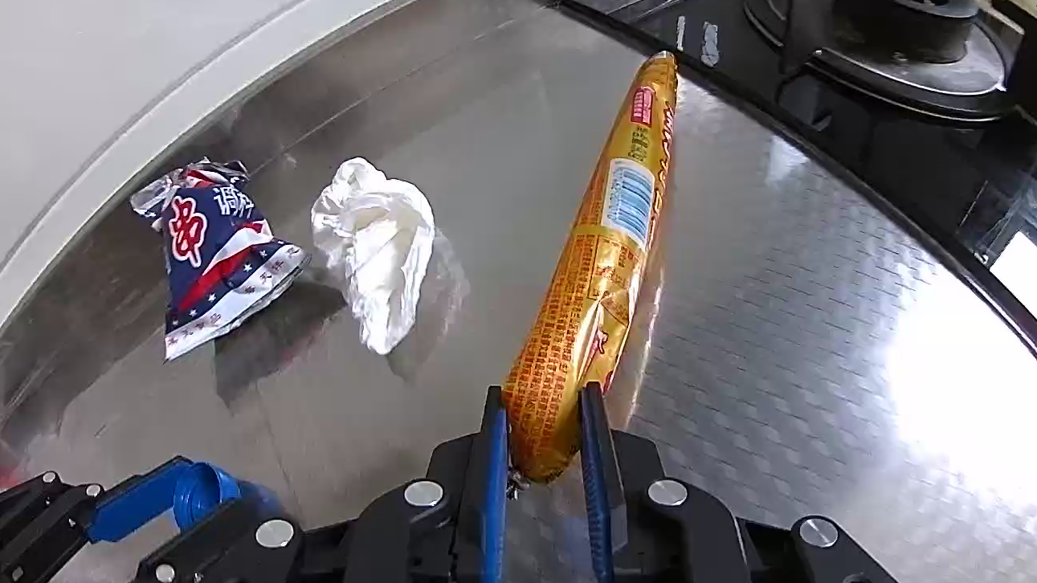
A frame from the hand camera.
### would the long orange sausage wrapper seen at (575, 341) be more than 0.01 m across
yes

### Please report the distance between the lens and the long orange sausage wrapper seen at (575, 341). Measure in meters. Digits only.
0.123

